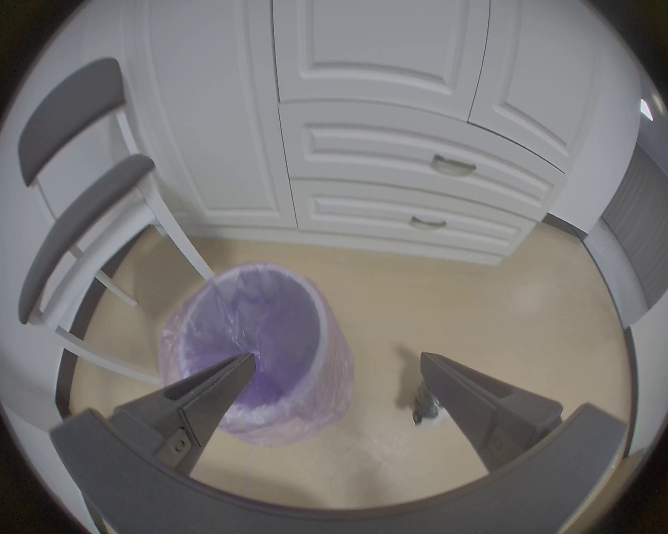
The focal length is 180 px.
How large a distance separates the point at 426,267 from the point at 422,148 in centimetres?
39.7

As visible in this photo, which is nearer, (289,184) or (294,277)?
(294,277)

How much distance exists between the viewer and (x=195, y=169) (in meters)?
0.41

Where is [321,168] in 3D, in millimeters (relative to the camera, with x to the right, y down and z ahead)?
(-29, -241, 404)

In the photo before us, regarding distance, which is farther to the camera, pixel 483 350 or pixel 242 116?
pixel 483 350

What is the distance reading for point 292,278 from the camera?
27.9 centimetres

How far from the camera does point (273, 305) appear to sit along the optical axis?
0.31 m

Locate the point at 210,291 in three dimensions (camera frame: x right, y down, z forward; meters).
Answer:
(-0.207, 0.040, 0.265)

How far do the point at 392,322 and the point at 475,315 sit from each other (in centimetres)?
29.4

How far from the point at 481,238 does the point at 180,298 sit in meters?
1.05

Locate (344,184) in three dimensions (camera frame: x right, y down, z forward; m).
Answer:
(0.028, -0.211, 0.436)

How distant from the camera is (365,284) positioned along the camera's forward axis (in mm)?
554

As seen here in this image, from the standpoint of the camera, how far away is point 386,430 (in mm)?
313

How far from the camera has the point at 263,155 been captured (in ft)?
1.27

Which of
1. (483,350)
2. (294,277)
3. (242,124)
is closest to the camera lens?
(294,277)

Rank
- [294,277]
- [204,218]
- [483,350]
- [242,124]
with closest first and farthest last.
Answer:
[294,277] → [242,124] → [483,350] → [204,218]

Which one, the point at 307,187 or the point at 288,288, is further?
the point at 307,187

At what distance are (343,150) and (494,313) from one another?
2.248 ft

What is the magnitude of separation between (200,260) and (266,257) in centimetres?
29.0

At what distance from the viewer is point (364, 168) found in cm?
39.1

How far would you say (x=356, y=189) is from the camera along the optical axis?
0.44 meters

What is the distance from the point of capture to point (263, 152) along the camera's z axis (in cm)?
38.1

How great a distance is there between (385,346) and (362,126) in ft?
1.70
